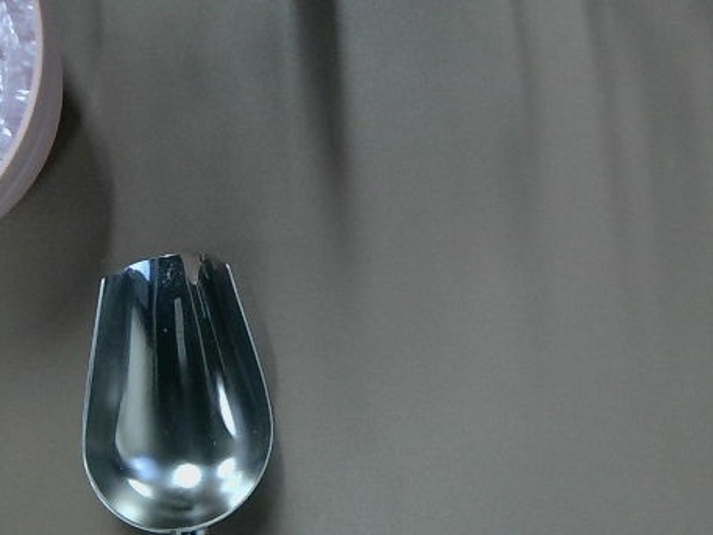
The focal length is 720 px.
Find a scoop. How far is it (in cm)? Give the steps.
Position in the image: (177, 404)
Edge pixels: (85, 463), (261, 474)
Apparent span = √((261 − 85)² + (474 − 463)²) = 176 px
True span ≈ 8.9 cm
Distance from the camera = focal length × true span ÷ apparent span = 720 × 8.9 ÷ 176 = 36.4 cm
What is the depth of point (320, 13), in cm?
41.3
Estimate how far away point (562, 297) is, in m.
0.41
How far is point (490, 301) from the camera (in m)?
0.41
